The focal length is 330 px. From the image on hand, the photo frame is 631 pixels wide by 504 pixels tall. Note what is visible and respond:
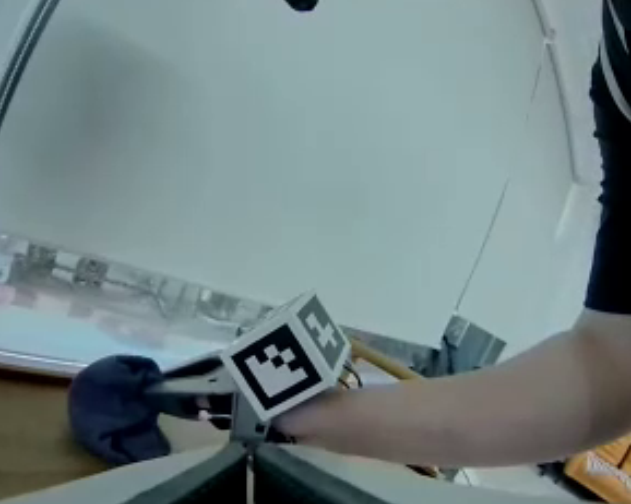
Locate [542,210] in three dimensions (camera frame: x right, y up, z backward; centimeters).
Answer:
(161.7, 31.6, -222.8)

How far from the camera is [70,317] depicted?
0.817 meters

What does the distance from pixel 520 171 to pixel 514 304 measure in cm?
109.3

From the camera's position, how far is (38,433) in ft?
0.673

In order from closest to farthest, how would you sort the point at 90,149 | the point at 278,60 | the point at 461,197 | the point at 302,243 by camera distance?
1. the point at 90,149
2. the point at 278,60
3. the point at 302,243
4. the point at 461,197

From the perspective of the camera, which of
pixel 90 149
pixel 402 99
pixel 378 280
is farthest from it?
pixel 378 280

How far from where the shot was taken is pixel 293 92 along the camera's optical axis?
0.666 meters

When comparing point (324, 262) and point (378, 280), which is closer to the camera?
point (324, 262)

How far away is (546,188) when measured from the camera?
220.8cm

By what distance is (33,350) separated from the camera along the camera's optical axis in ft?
1.931

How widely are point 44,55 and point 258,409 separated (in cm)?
55.5

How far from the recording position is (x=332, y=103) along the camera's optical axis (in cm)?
74.3

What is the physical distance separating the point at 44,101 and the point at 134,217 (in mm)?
234

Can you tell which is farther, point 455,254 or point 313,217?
point 455,254

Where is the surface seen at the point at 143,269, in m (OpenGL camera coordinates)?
(-0.307, -0.027, -0.539)

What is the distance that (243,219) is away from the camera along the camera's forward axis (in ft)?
2.157

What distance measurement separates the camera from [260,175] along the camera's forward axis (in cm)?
66.1

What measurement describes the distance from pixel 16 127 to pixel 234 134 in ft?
1.217

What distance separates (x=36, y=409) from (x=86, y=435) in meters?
0.068

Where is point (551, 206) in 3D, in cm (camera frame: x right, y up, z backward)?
(183.2, 38.0, -240.9)

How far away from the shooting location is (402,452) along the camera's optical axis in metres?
0.234

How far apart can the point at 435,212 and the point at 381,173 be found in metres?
0.357

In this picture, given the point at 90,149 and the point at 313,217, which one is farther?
the point at 313,217
